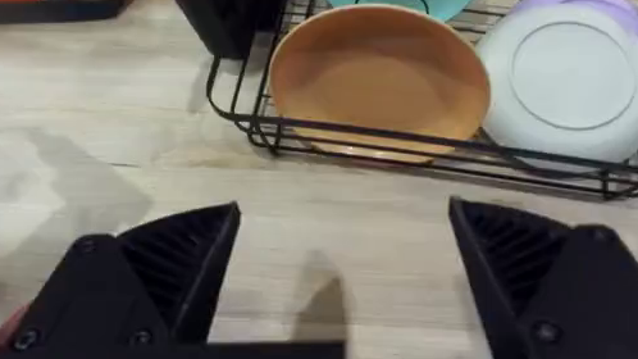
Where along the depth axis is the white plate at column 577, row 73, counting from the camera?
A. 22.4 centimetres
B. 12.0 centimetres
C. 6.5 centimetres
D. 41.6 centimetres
D
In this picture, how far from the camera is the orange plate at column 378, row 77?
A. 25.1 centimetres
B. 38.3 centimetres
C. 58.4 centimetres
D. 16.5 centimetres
B
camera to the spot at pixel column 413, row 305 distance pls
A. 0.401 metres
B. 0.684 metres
A
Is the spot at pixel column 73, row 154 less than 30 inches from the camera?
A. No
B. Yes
B
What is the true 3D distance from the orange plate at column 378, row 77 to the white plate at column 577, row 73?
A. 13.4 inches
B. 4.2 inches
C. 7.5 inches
C
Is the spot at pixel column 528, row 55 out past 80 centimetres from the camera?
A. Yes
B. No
B
